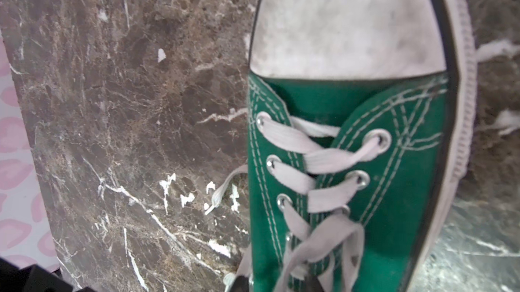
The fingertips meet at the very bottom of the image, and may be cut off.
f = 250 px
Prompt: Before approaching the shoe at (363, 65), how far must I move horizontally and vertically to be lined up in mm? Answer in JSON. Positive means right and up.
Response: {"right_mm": 30, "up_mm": 74}

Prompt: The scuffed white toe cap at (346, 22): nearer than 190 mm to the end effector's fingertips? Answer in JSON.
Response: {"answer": true}

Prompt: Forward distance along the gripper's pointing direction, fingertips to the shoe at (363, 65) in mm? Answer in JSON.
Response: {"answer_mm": 21}

